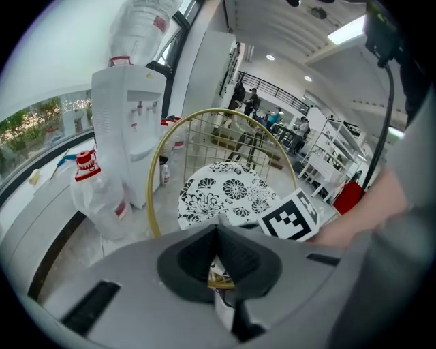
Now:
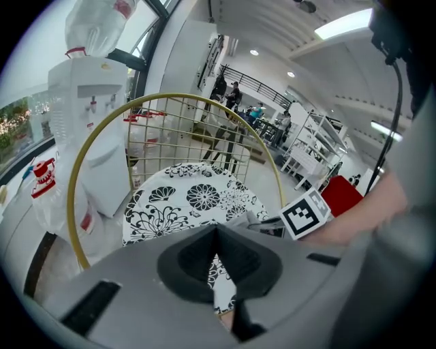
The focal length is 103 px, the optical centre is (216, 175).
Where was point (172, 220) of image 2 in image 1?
[213, 203]
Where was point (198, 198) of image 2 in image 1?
[231, 190]
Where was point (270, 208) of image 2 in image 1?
hidden
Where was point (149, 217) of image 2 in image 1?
[197, 199]
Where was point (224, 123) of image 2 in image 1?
[246, 129]
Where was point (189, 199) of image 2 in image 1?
[224, 189]
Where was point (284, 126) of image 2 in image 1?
[302, 132]
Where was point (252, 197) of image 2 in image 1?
[272, 193]
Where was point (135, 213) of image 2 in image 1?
[188, 195]
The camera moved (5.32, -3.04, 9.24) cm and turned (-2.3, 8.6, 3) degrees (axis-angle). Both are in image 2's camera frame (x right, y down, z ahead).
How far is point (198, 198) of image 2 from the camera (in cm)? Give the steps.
Same point in image 1: (231, 190)
Lens distortion: small
With the camera's turn undone = (231, 190) rotated by (2.3, -8.6, -3) degrees = (216, 185)
Parallax in x = 216 - 198 = 18 px
Pixels from centre = 216 - 216 = 0 px
Depth = (focal length * move right - pixels from centre * move ahead) / parallax = (103 * 5.32 - 0 * 9.24) / 18 = (547.96 - 0) / 18 = 547.96 / 18 = 30.4 cm
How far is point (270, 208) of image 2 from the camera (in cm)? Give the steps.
Same point in image 1: hidden, so can't triangulate
Depth by eye: about 125.3 cm
